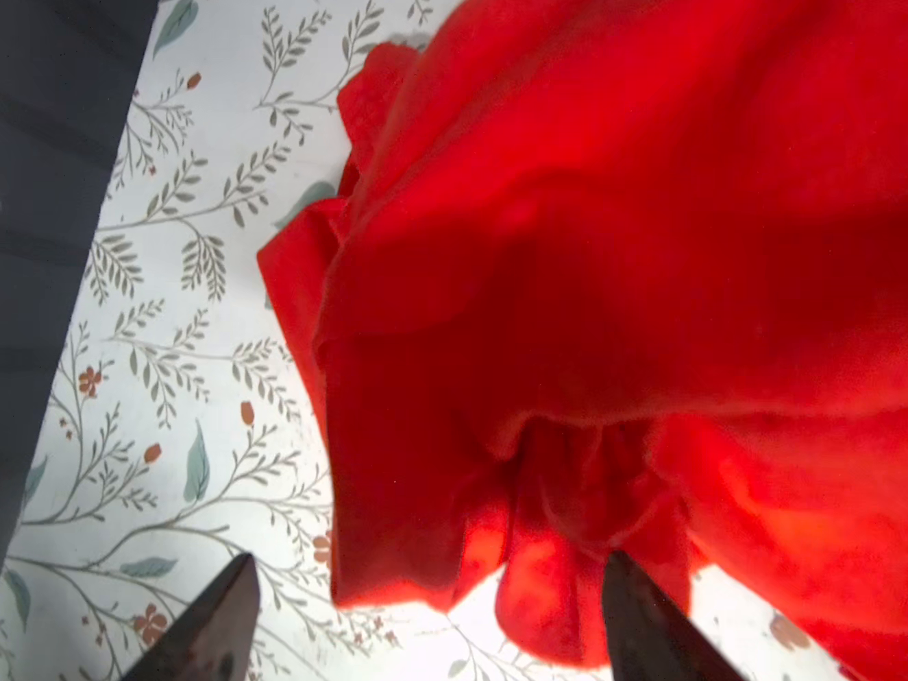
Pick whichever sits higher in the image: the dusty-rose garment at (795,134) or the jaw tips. the dusty-rose garment at (795,134)
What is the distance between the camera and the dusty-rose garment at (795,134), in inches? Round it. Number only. 3
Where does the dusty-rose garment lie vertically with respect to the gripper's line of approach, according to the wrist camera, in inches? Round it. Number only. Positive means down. -3
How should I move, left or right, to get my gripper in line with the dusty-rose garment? right
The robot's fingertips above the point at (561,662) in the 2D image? yes
